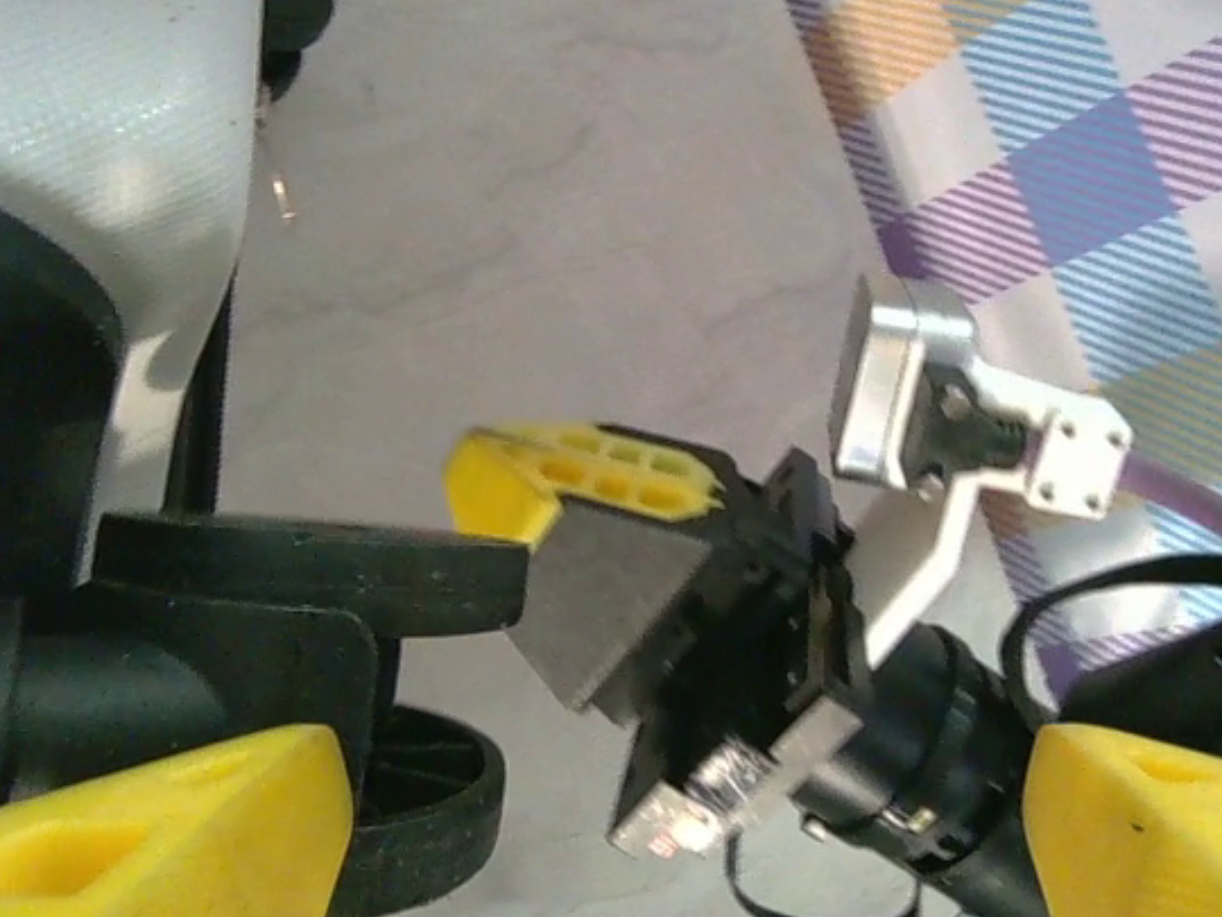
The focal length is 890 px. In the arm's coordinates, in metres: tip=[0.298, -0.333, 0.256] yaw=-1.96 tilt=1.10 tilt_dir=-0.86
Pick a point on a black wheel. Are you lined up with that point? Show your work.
Black wheel: pixel (422, 836)
Going straight down, the gripper lands at: (502, 796)
Error right in the picture ~ -0.012 m
Error up in the picture ~ -0.005 m
Picture right, in the arm's axes = (cos(yaw), sin(yaw)) = (cos(-1.96), sin(-1.96)) = (-0.379, -0.925)
Picture up, in the arm's axes = (-sin(yaw), cos(yaw)) = (0.925, -0.379)
Move = error right * picture right + error up * picture up = -0.012 * (-0.379, -0.925) + (-0.005) * (0.925, -0.379) = (0.000, 0.013) m
Goal = tip + move = (0.298, -0.333) + (0.000, 0.013) = (0.298, -0.320) m
Length of the move = sqrt(0.000**2 + 0.013**2) = 0.013 m
Lined up (within 0.02 m)? 0.013 < 0.02, so yes
